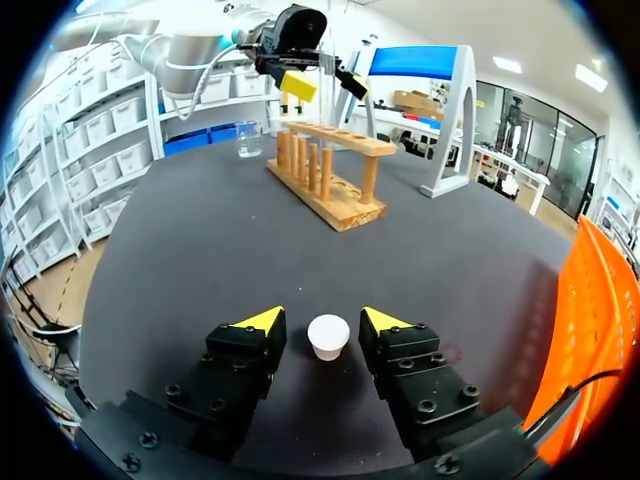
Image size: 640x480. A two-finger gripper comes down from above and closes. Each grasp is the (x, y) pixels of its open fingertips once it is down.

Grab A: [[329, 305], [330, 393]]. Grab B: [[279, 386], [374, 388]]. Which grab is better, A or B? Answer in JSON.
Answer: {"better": "A", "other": "misses"}

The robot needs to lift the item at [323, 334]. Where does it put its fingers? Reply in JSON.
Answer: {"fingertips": [[291, 342], [362, 348]]}

